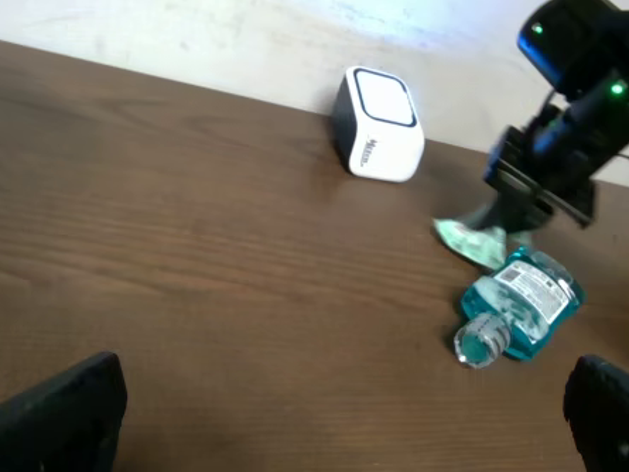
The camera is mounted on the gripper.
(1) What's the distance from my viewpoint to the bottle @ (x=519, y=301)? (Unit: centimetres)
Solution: 36.5 centimetres.
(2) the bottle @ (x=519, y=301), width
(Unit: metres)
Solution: 0.068 metres.
